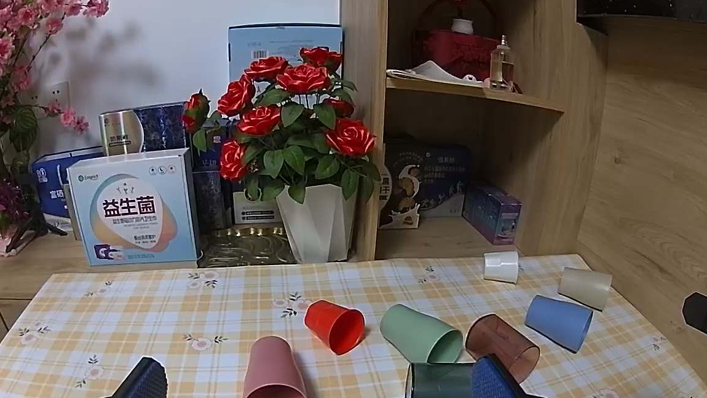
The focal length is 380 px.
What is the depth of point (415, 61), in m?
0.83
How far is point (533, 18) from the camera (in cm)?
66.5
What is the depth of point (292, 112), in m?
0.55
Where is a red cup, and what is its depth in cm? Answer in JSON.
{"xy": [335, 325], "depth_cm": 53.9}
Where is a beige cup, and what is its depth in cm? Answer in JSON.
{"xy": [585, 288], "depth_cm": 59.2}
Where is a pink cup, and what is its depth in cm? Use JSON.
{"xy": [273, 382], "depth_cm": 37.7}
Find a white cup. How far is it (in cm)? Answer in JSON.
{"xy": [501, 267], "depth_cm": 66.9}
